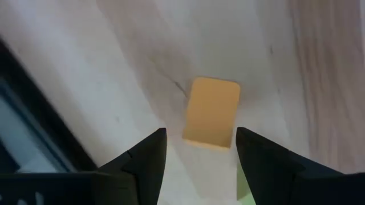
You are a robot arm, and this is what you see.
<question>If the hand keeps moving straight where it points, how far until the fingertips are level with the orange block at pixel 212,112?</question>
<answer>1.6cm</answer>
